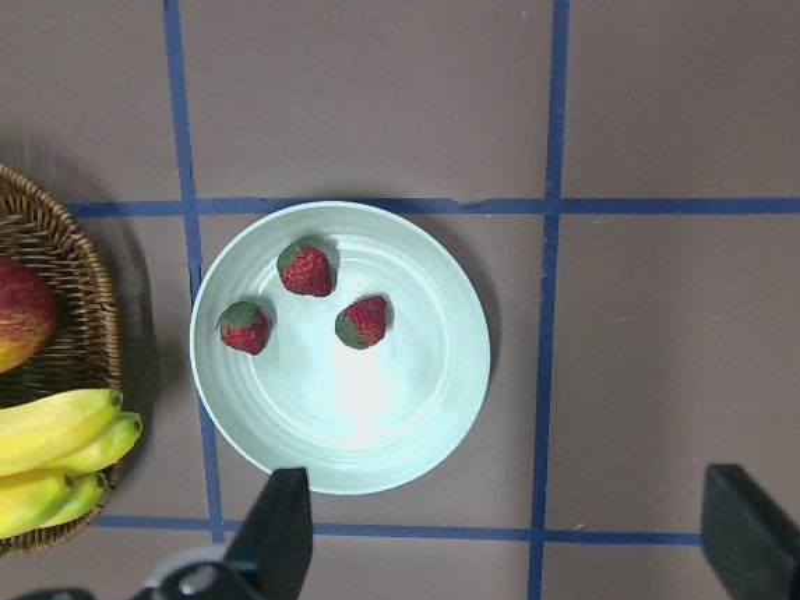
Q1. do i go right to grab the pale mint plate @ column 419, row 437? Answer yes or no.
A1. no

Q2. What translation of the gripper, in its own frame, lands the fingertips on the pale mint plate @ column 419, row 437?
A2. 4.5 cm left, 10.1 cm down and 27.8 cm forward

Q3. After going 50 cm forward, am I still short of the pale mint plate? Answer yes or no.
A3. no

